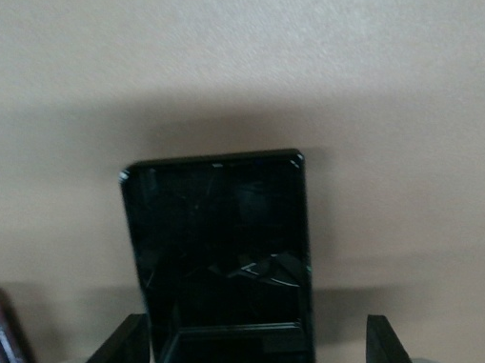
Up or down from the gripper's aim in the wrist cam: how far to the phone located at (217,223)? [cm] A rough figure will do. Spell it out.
Five centimetres up
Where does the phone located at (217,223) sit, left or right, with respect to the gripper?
Left
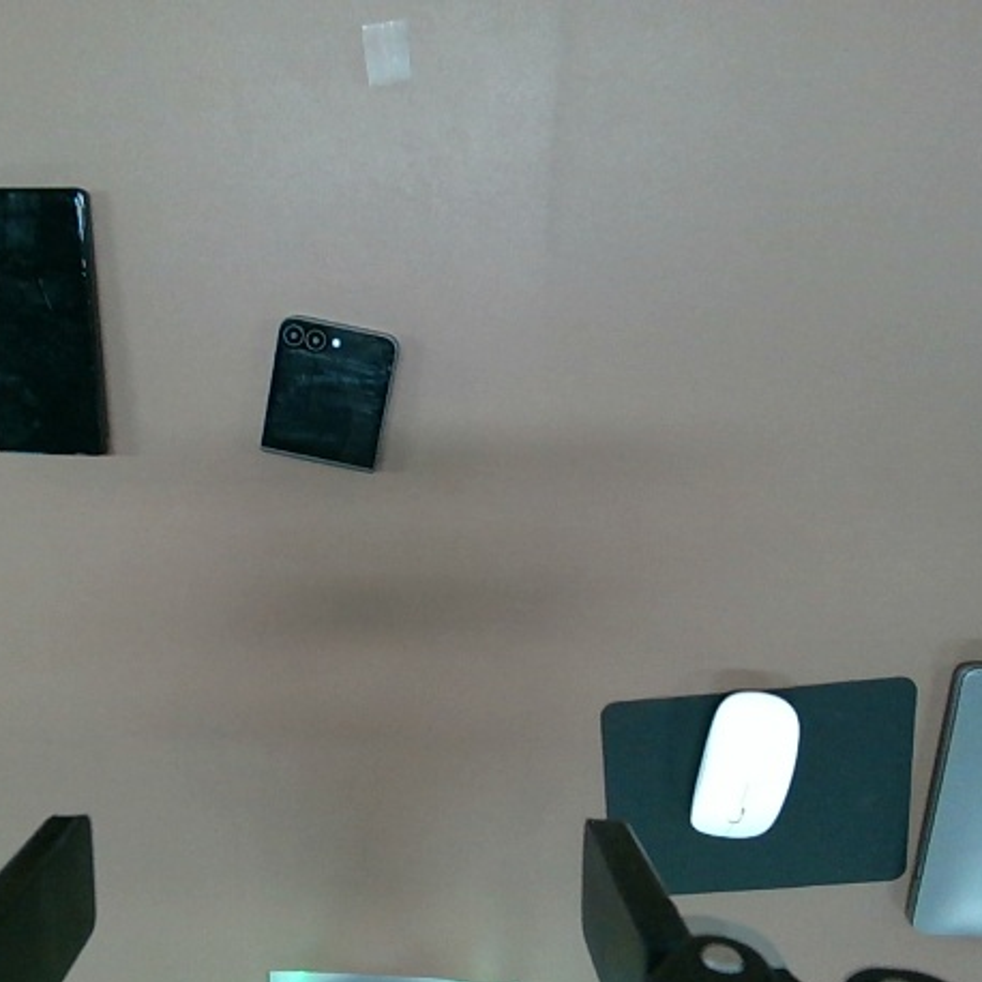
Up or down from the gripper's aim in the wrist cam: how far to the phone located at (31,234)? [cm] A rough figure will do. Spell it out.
Twenty centimetres up
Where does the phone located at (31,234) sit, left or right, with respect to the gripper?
Left
